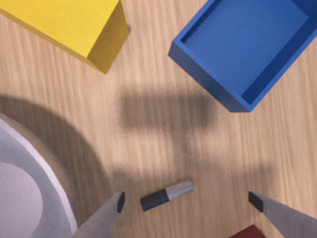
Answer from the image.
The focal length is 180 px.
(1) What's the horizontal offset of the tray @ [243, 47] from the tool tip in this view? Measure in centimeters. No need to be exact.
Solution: Around 5 cm right.
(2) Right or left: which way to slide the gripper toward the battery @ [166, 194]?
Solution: Looks like left.
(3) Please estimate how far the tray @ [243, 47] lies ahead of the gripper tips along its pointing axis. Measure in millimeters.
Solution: Approx. 34 mm.
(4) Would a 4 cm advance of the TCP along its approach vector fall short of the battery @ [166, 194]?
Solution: No
